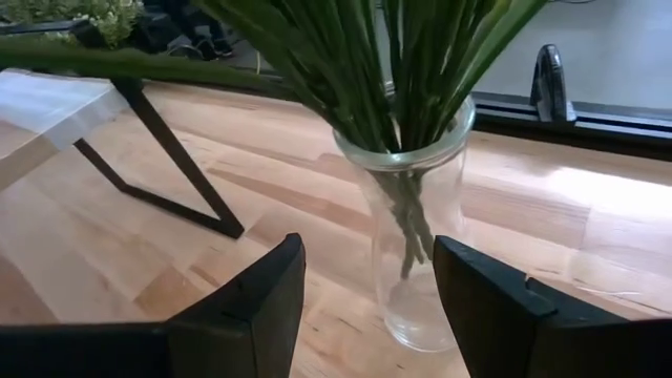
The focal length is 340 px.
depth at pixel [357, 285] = 23.1cm
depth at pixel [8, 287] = 31.9cm
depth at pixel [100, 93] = 18.7cm
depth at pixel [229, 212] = 27.6cm
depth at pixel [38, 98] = 20.7cm
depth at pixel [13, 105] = 21.0cm
